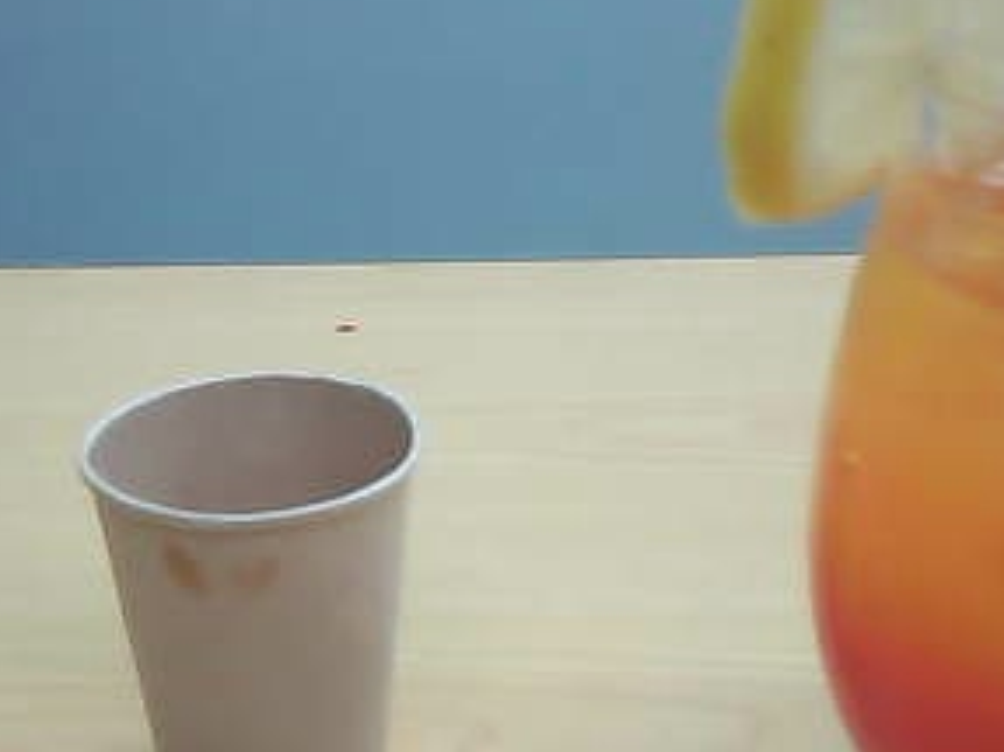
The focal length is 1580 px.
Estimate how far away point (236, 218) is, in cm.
72.9
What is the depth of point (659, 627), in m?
0.449
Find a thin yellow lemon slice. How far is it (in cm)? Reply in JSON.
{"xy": [911, 5], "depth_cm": 16.9}
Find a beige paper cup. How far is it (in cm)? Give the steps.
Pixel: (257, 603)
Endpoints: (124, 613), (397, 613)
Span in the image = 397 - 124 = 273 px
Physical span: about 6.0 cm
Distance = focal length * physical span / span in the image = 1580 * 6.0 / 273 = 34.7 cm
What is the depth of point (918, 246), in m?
0.167
